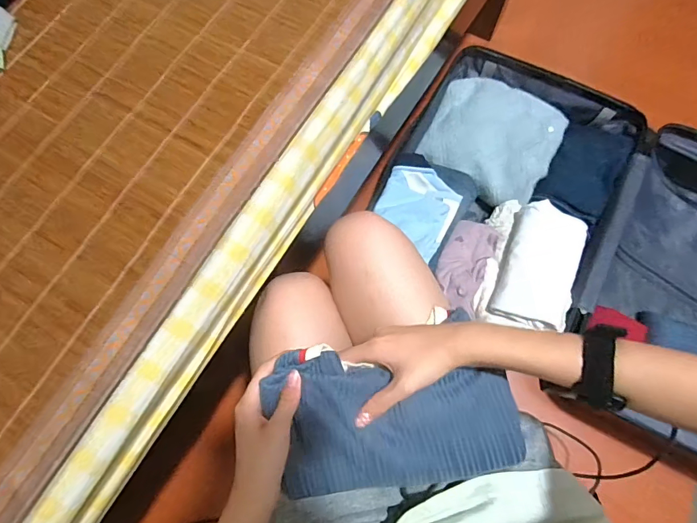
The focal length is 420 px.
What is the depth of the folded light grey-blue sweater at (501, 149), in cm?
88.4
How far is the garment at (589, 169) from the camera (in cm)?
83.7
